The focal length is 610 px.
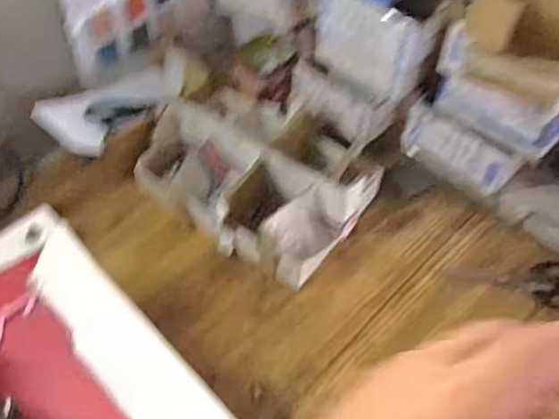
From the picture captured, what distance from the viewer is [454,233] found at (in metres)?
0.90

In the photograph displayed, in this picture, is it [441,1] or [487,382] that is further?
[441,1]

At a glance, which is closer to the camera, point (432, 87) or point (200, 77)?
point (432, 87)

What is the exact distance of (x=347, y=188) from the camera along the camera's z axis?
0.80 m

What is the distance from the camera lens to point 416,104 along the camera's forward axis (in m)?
0.92

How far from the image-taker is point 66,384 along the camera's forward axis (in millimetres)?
554

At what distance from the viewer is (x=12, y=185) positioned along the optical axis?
935mm

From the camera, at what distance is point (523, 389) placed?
0.23 m

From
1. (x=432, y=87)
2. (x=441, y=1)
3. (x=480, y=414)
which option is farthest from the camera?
(x=432, y=87)

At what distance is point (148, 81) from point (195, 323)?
467mm

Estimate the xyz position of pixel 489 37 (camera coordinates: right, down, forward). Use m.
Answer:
(0.214, -0.178, 0.640)

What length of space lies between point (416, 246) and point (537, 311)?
0.552 feet

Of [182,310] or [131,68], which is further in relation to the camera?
[131,68]

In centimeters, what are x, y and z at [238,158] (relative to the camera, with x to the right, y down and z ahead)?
(-6.1, -7.4, 87.4)

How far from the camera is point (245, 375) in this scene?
2.463 ft

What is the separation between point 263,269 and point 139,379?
30.9 centimetres

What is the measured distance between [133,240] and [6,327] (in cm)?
30.8

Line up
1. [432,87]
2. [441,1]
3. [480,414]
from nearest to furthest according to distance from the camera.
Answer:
[480,414] → [441,1] → [432,87]

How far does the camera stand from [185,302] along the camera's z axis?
814 millimetres

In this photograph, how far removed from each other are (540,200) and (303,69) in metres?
0.40

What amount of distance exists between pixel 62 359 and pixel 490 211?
0.63 meters

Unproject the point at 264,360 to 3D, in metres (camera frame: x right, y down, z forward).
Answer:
(-0.020, 0.186, 0.769)

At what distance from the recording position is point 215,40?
1.08 metres
